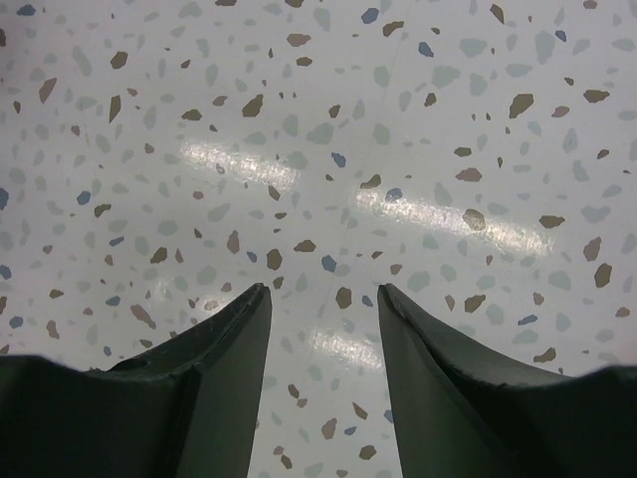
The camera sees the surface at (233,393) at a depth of 9.2 cm.
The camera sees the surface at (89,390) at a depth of 4.2 cm.
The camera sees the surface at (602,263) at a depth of 31.9 cm.
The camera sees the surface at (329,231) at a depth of 34.7 cm.
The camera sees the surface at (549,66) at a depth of 32.0 cm.
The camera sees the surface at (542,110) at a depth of 32.2 cm.
